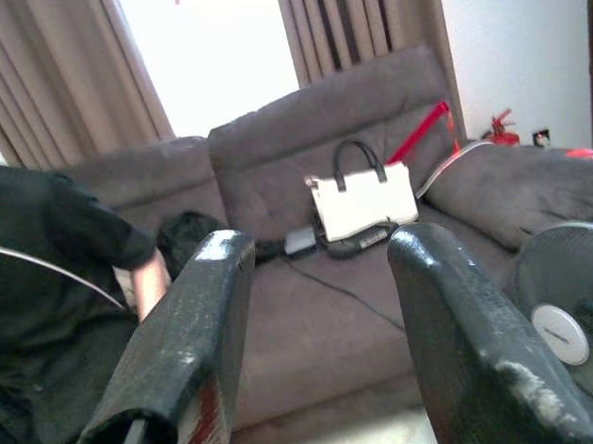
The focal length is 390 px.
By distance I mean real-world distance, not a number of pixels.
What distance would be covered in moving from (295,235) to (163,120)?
2.395 feet

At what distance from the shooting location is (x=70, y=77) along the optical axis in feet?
4.39

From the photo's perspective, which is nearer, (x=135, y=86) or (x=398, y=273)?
(x=398, y=273)

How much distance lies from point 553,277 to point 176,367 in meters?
0.76

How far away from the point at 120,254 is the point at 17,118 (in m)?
1.04

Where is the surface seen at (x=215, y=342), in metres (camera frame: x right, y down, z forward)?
(-0.013, 0.020, 0.063)

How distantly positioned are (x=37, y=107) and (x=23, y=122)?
0.08 m

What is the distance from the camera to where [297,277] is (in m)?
1.00

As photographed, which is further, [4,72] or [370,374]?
[4,72]

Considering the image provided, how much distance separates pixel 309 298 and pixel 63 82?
1180mm

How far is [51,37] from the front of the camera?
1.29m

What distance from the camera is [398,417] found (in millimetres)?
1030

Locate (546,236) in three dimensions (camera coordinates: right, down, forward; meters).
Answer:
(0.458, 0.027, 0.694)

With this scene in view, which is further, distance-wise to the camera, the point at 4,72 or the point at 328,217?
the point at 4,72

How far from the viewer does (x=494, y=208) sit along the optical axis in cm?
90.2

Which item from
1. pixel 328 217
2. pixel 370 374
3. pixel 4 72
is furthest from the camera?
pixel 4 72

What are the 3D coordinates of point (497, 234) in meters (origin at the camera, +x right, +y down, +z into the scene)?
(0.466, 0.030, 0.882)

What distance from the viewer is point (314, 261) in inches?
40.85

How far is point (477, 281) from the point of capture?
7.1cm

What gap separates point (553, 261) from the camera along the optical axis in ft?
2.19

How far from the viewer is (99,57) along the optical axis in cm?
137.4

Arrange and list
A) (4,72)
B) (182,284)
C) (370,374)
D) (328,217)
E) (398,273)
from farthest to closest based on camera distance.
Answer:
(4,72)
(328,217)
(370,374)
(398,273)
(182,284)

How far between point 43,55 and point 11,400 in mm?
1195
